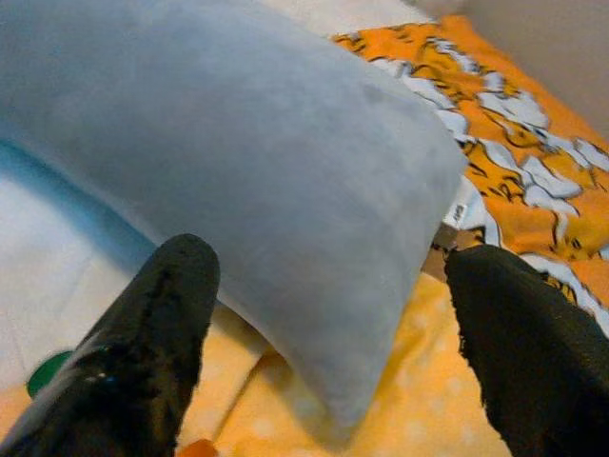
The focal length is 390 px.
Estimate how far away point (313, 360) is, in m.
0.20
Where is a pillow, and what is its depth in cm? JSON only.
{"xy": [214, 121], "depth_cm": 20.3}
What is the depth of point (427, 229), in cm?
24.3
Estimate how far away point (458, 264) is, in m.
0.10
